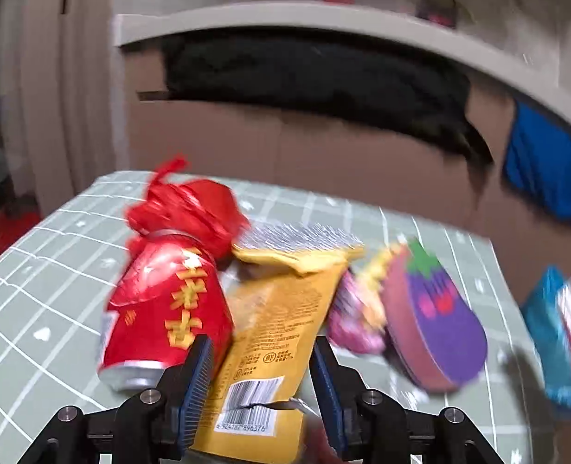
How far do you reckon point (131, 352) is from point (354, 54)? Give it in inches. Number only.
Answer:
22.3
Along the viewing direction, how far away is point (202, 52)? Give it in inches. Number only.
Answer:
21.3
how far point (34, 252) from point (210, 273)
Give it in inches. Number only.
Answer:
9.6
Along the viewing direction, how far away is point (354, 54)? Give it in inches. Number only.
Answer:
18.0
